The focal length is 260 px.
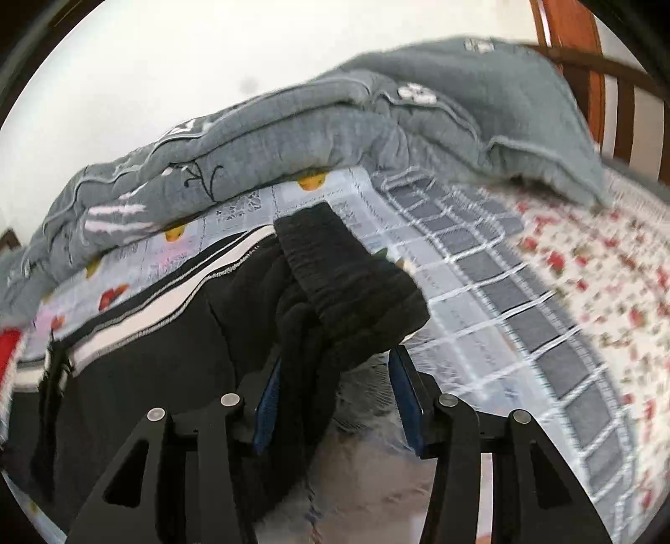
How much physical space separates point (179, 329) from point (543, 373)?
0.891 ft

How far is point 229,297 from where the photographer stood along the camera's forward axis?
179 mm

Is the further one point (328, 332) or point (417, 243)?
point (417, 243)

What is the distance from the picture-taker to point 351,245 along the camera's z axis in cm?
16.2

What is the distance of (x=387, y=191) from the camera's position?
0.337 m

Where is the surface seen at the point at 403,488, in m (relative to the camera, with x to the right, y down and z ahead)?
(0.030, 0.097, 0.092)

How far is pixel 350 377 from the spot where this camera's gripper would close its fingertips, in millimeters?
28

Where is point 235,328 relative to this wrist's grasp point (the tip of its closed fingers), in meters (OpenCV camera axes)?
(-0.072, -0.006, 0.037)

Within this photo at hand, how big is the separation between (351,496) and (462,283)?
167 millimetres

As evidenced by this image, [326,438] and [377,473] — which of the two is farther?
[326,438]

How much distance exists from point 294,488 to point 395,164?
389mm

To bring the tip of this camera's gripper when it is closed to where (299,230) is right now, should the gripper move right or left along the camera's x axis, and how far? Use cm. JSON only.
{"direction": "left", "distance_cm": 2.9}

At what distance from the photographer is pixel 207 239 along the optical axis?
341 millimetres

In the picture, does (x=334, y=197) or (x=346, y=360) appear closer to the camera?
(x=346, y=360)

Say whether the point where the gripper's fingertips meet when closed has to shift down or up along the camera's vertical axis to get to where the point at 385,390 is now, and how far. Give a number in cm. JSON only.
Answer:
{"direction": "down", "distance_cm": 2.3}

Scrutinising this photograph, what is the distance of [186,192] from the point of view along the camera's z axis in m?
0.324

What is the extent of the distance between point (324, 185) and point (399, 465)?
35.1 cm

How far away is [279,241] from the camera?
17.3 cm

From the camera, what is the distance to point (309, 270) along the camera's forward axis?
14.6cm

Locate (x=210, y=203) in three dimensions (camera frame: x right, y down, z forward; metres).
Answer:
(-0.204, -0.129, 0.357)

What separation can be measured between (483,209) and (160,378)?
1.167 feet

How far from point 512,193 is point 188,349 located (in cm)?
44.7

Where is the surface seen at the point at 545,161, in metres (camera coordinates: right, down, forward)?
(0.269, -0.162, 0.227)

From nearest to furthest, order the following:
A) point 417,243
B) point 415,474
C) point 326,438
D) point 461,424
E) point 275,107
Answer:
point 461,424 < point 415,474 < point 326,438 < point 417,243 < point 275,107

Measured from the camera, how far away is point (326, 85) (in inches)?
11.33

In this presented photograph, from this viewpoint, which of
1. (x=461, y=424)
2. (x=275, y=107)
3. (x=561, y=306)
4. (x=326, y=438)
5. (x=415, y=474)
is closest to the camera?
(x=461, y=424)

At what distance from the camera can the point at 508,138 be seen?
26.0cm
